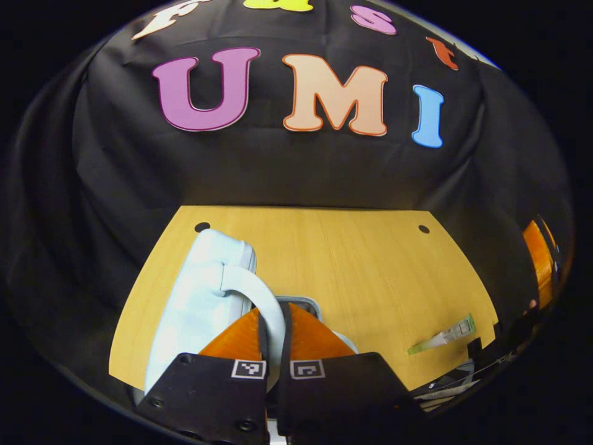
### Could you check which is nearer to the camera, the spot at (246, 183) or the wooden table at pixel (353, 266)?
The wooden table at pixel (353, 266) sits closer.

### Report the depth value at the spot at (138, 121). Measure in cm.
That's 40.0 cm.

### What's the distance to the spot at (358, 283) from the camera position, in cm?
I'd say 47.5 cm.

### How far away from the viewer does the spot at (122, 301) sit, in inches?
24.4 in from the camera.

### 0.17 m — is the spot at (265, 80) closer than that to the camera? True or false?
False.

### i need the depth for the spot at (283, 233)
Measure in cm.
It's roughly 61.4 cm from the lens.

